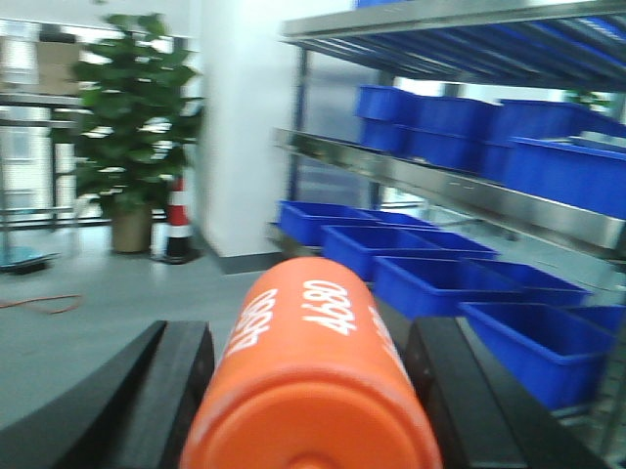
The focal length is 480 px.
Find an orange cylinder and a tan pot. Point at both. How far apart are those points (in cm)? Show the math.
Orange cylinder: at (309, 391), depth: about 8.2 cm
Tan pot: at (131, 229), depth: about 269.7 cm
Gap in the image plane: about 94.9 cm
Depth gap = 269.7 - 8.2 = 261.5 cm
Total distance = sqrt(gap in the image plane^2 + depth gap^2) = sqrt(94.9^2 + 261.5^2) = 278.2 cm
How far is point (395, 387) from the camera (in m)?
0.084
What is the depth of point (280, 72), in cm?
247.0
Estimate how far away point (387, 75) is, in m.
2.620
